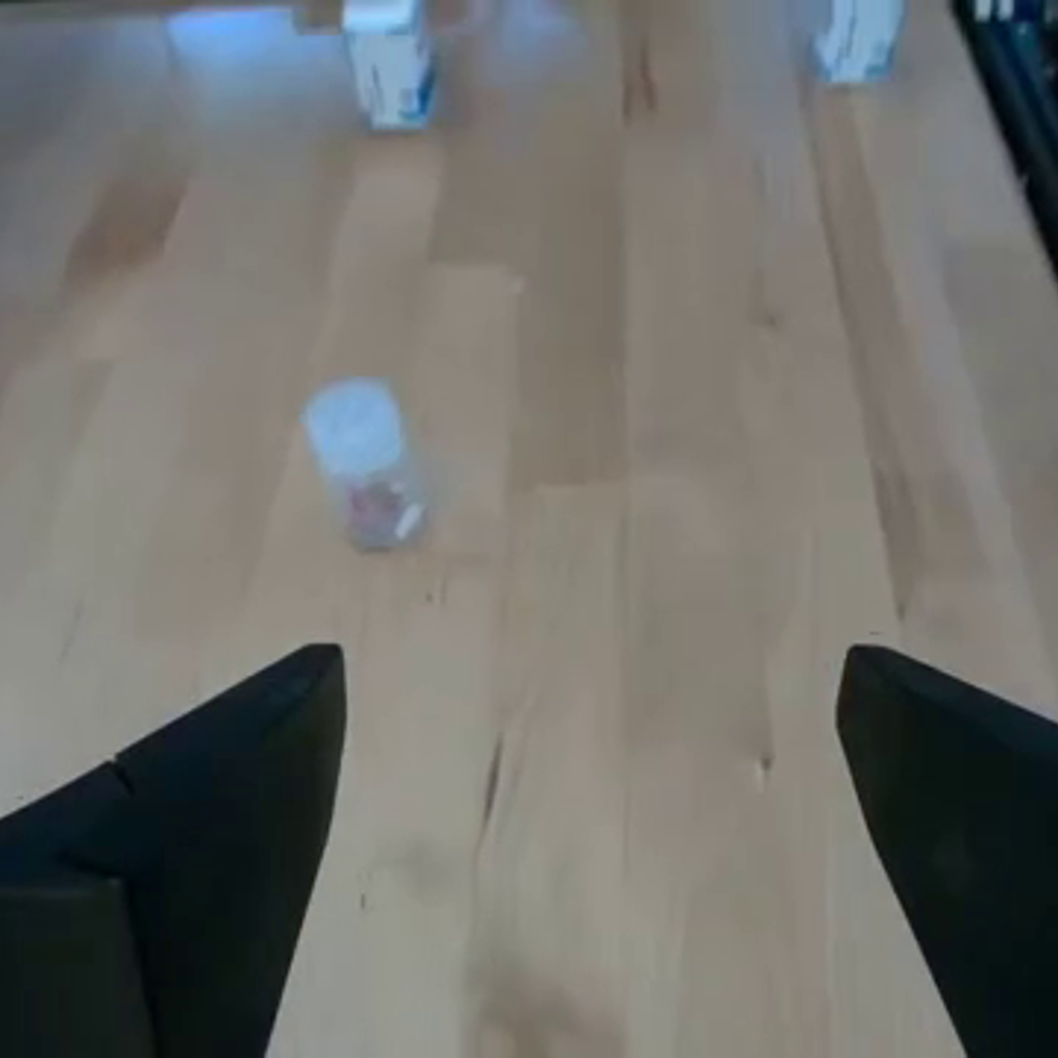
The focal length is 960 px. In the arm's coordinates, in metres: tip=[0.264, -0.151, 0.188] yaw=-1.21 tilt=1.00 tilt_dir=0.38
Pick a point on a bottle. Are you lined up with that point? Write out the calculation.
Bottle: at (354, 415)
Where the gripper would land if lowered straight down: (568, 1033)
Offset right in the picture ≈ -0.067 m
Offset up in the picture ≈ 0.180 m
Picture right, in the arm's axes = (cos(yaw), sin(yaw)) = (cos(-1.21), sin(-1.21)) = (0.353, -0.936)
Picture up, in the arm's axes = (-sin(yaw), cos(yaw)) = (0.936, 0.353)
Move = offset right · picture right + offset up · picture up = -0.067 · (0.353, -0.936) + 0.180 · (0.936, 0.353) = (0.145, 0.126) m
Target = tip + move = (0.264, -0.151) + (0.145, 0.126) = (0.409, -0.025) m
Distance to move = √(0.145² + 0.126²) = 0.192 m
Lined up (within 0.02 m)? 0.192 ≥ 0.02, so no
